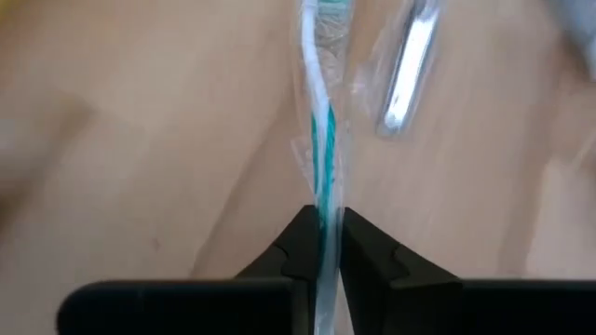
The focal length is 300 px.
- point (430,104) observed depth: 160 millimetres.
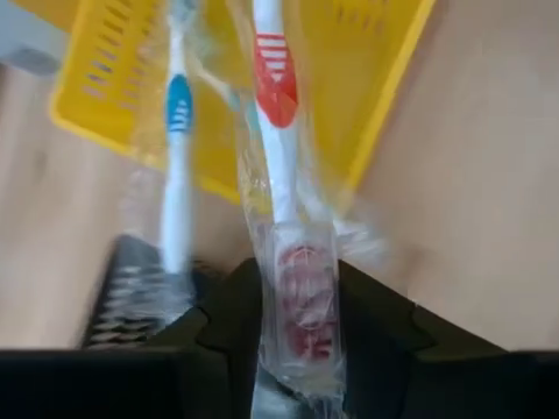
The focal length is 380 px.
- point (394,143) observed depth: 201 millimetres.
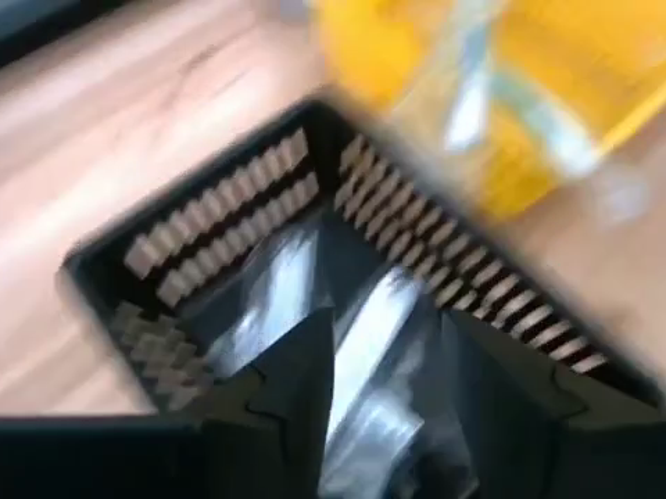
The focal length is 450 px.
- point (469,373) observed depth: 86 millimetres.
